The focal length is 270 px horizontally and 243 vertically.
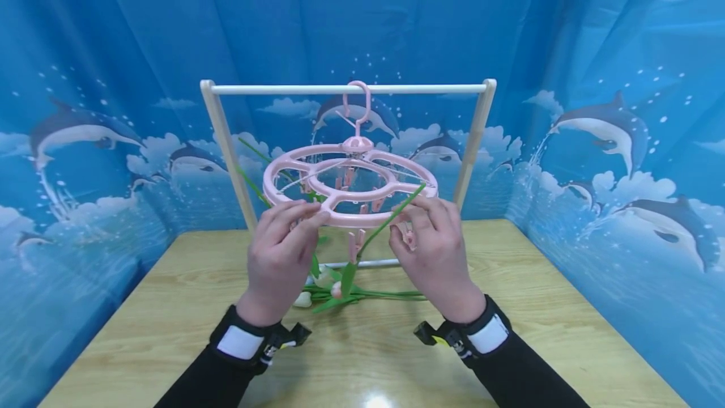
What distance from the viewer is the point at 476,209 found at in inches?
32.70

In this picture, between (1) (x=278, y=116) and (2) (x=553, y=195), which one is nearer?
(1) (x=278, y=116)

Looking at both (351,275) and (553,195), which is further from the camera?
(553,195)

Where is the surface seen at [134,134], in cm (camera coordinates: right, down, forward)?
(-49.5, -16.6, 58.0)

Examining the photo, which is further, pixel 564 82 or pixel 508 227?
pixel 508 227

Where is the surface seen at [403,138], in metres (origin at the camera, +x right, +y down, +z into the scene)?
(0.093, -0.172, 0.632)

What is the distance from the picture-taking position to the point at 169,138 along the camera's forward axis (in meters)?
0.585

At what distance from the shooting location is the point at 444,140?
2.076 ft

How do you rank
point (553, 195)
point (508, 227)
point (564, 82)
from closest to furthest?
point (564, 82)
point (553, 195)
point (508, 227)

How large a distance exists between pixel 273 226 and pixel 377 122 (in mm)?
387

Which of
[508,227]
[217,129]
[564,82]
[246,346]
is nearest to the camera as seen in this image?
[246,346]

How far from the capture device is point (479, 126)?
45.1 cm

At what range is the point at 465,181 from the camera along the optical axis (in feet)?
1.692

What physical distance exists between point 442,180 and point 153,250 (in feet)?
2.576

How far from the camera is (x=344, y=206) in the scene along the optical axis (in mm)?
625

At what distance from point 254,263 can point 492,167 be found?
2.077ft

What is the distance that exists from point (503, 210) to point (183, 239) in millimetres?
942

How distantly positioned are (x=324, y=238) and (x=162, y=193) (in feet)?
1.398

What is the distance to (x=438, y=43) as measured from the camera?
50.5cm

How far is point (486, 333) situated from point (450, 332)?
0.139ft

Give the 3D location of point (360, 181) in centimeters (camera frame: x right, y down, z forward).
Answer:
(-0.7, -6.4, 69.5)

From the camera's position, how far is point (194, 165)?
24.70 inches

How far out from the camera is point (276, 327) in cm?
35.4
